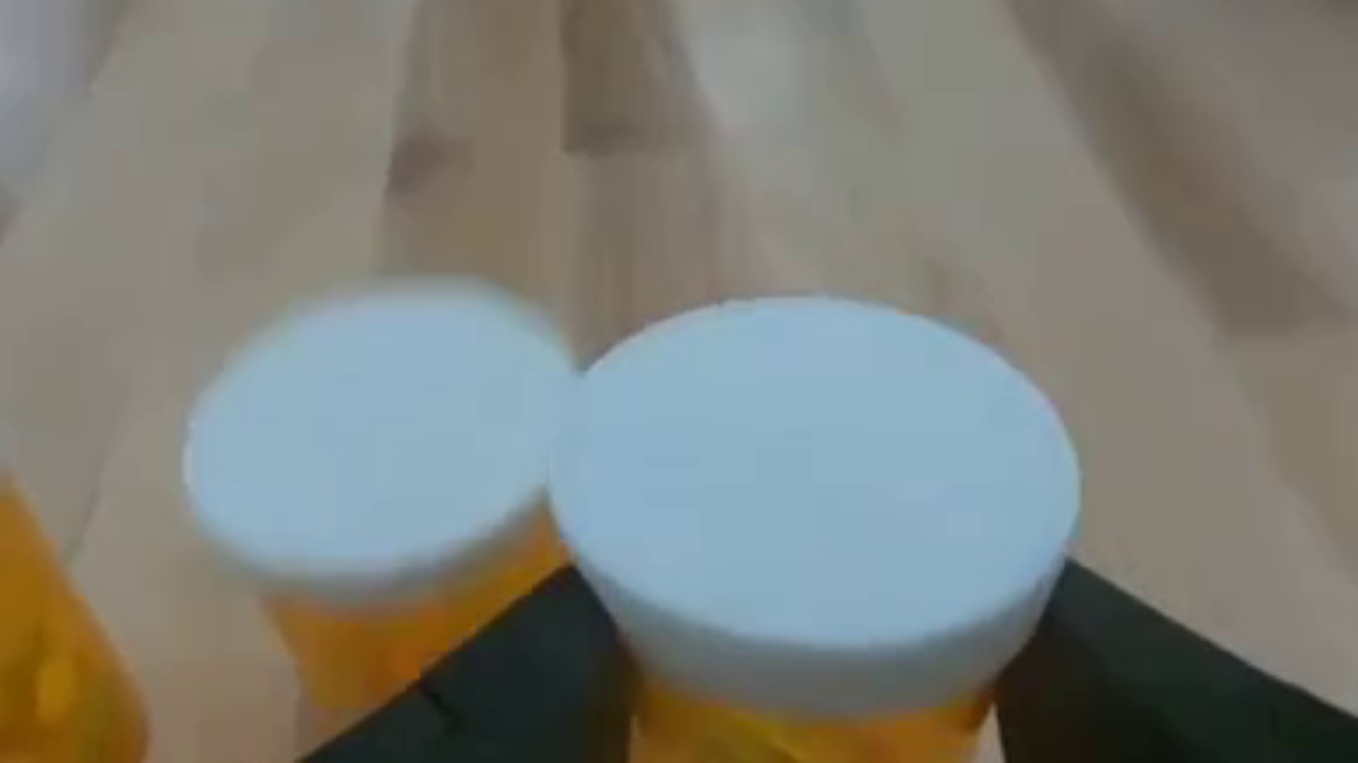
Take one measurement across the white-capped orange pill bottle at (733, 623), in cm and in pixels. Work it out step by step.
Physical span ≈ 3.6 cm
Edge pixels: (575, 563), (981, 717)
Apparent span = √((981 - 575)² + (717 - 563)²) = 434 px
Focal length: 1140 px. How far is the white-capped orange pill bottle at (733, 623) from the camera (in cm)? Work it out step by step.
Depth = focal length × physical span / apparent span = 1140 × 3.6 / 434 = 9.5 cm
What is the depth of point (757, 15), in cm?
33.6
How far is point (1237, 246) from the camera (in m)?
0.256
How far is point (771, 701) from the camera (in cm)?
8.6
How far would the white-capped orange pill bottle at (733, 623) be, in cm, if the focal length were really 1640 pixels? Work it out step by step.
Depth = focal length × physical span / apparent span = 1640 × 3.6 / 434 = 13.6 cm
